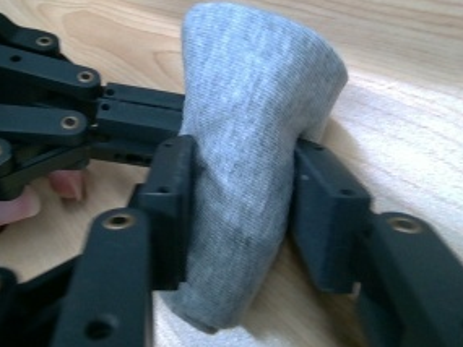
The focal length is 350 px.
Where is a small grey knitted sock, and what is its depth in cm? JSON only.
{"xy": [265, 70], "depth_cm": 8.2}
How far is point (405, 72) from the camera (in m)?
0.113
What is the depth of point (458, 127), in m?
0.097
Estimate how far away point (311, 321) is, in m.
0.092
